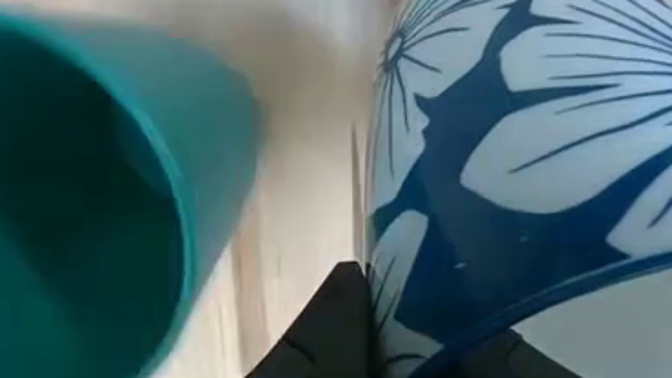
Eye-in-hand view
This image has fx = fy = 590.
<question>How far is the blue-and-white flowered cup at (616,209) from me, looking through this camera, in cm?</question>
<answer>roughly 7 centimeters</answer>
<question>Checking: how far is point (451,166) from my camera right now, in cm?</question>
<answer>roughly 9 centimeters</answer>
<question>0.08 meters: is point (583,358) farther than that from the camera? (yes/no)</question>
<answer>yes</answer>
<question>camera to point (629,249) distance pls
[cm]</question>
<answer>roughly 6 centimeters</answer>
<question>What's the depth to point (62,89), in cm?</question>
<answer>roughly 16 centimeters</answer>
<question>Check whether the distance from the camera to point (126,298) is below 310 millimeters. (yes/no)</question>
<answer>yes</answer>
